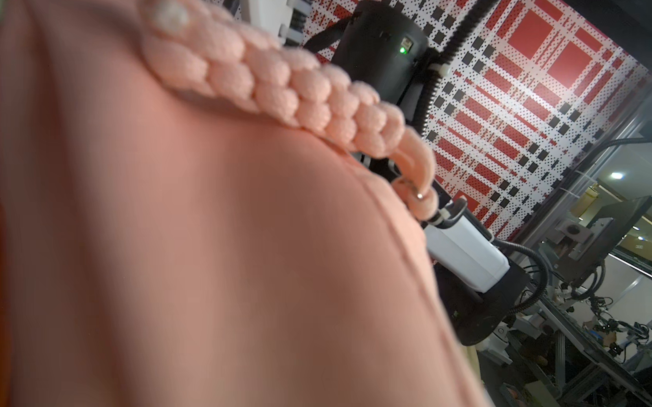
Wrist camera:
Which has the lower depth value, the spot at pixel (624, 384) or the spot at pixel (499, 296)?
The spot at pixel (499, 296) is closer to the camera.

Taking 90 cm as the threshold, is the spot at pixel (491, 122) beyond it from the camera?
No

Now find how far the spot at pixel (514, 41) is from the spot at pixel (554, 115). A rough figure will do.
Roughly 19 cm.

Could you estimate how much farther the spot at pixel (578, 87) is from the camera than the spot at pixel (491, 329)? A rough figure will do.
It's 26 cm farther away.

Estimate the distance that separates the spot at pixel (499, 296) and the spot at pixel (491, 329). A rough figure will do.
About 5 cm.

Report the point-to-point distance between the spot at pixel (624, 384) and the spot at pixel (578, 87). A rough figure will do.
My estimate is 62 cm.

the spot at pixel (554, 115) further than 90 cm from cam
No

